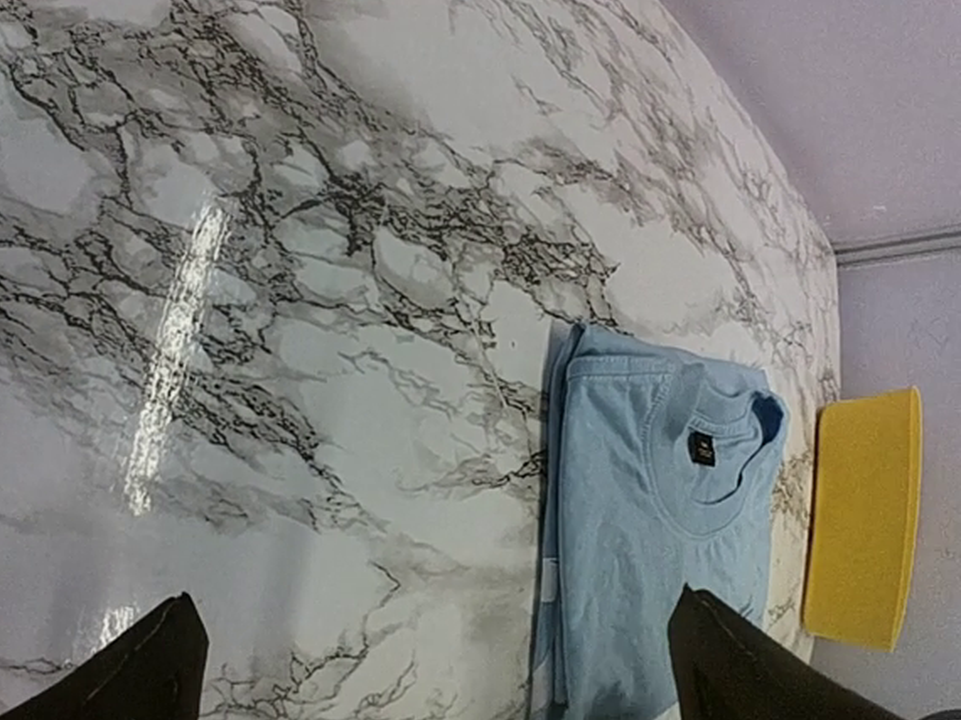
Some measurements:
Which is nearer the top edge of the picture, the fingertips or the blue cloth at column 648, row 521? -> the blue cloth at column 648, row 521
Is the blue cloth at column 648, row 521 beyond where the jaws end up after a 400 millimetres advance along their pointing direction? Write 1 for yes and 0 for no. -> 0
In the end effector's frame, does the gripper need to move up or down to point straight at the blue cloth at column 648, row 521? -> down
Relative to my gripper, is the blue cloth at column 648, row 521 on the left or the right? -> right
